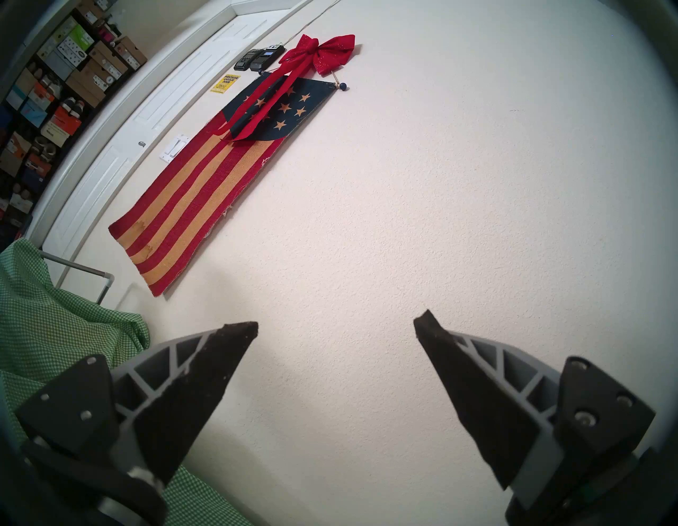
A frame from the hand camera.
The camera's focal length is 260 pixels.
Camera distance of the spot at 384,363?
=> 39.3cm, roughly.
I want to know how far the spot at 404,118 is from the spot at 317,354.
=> Best guess: 53.7cm.
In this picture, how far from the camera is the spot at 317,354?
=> Around 42.7cm.
